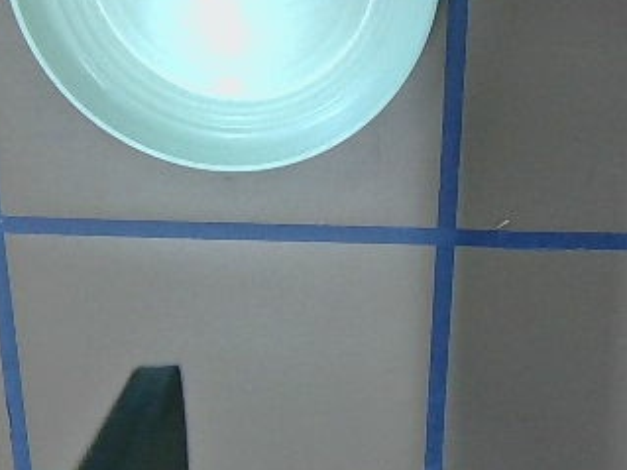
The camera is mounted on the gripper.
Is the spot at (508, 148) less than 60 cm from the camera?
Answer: Yes.
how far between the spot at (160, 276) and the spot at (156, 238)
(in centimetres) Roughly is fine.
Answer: 2 cm.
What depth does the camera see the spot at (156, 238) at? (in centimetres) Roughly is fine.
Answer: 50 cm.
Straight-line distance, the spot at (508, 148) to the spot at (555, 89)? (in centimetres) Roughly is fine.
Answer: 4 cm.
